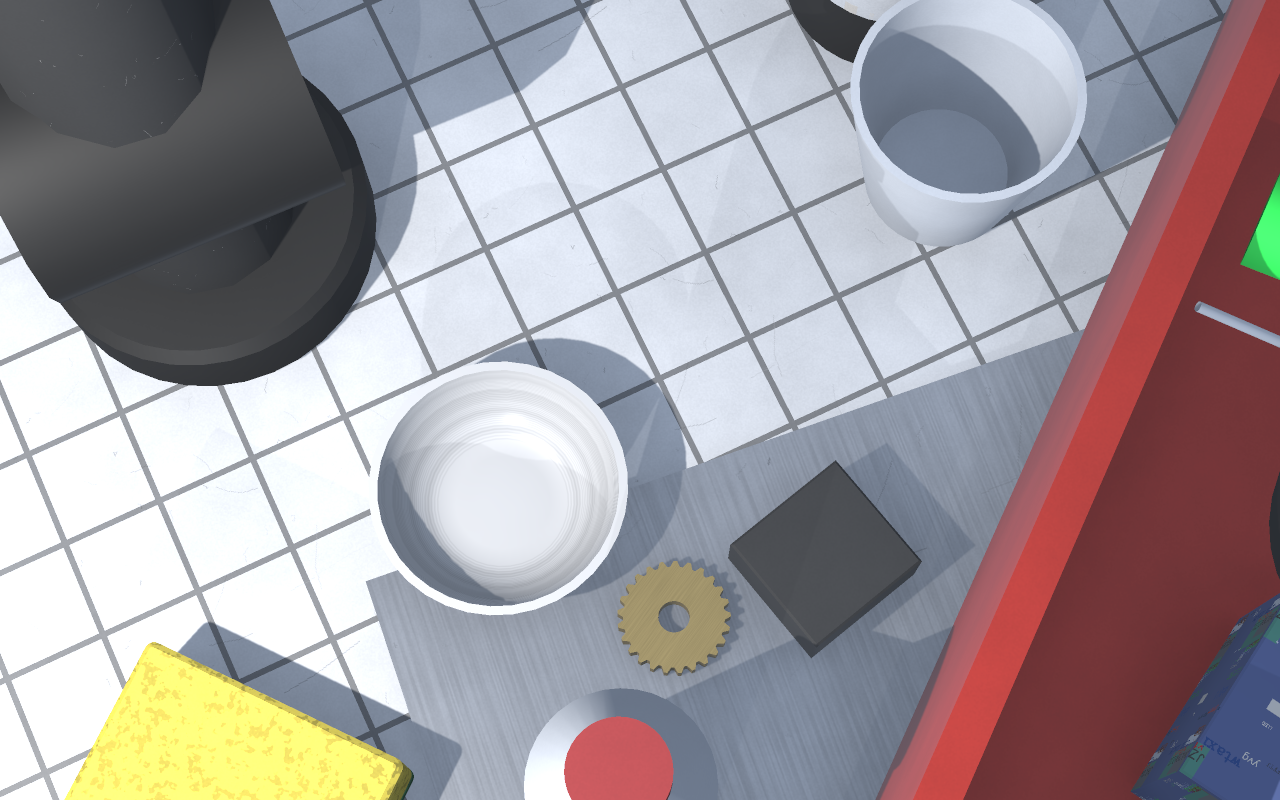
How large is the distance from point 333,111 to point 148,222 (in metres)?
0.129

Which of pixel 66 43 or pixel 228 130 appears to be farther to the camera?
pixel 228 130

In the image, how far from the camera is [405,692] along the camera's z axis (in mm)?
758

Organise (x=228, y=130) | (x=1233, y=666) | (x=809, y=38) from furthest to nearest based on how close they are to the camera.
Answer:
(x=809, y=38), (x=1233, y=666), (x=228, y=130)

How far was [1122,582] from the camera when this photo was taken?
30.12 inches

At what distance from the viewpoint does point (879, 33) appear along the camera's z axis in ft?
2.421

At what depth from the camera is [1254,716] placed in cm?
68.0

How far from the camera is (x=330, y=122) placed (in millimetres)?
776

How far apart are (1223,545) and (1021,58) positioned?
0.594 ft

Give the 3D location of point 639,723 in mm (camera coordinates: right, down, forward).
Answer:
(0, 89, 615)

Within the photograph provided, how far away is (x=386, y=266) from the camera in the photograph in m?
0.799

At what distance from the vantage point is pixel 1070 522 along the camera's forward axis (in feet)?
1.970

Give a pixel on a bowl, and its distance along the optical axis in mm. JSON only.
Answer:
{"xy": [498, 488], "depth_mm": 772}

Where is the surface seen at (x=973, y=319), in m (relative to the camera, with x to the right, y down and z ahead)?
(0.118, -0.029, 0.793)

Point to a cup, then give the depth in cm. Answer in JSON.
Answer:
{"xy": [962, 113], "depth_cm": 80.8}

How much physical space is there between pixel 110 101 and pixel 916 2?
0.880ft

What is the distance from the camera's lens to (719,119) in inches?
32.00

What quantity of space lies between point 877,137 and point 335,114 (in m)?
0.192

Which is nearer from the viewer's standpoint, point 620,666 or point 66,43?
point 66,43
